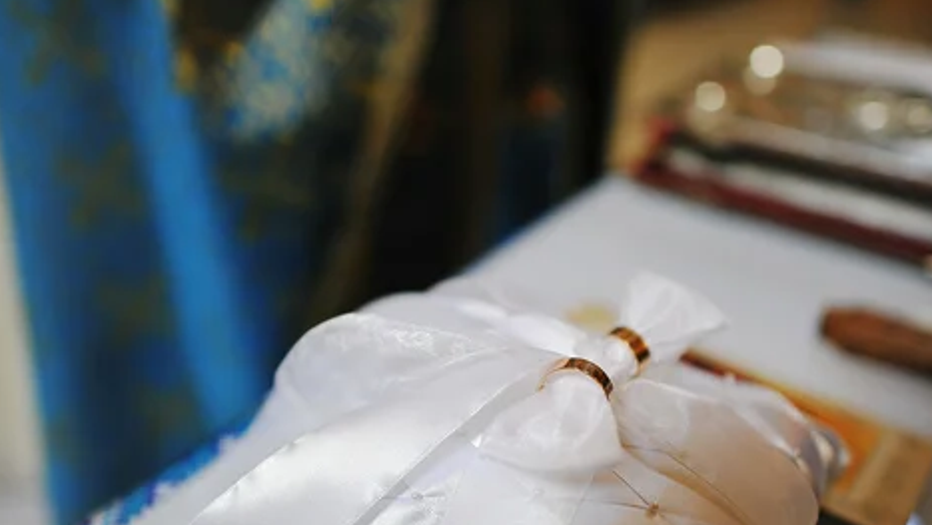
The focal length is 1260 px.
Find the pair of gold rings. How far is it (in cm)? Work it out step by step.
Location: (597, 370)
Edges: (539, 384), (649, 346)
Size in pixels = √((649 − 539)² + (384 − 346)²) = 116 px
Actual size ≈ 3.7 cm
Depth = focal length × actual size / size in pixels = 1260 × 3.7 / 116 = 40.2 cm
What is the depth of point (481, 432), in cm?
37.1
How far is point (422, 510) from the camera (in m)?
0.366
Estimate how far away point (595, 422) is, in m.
0.357
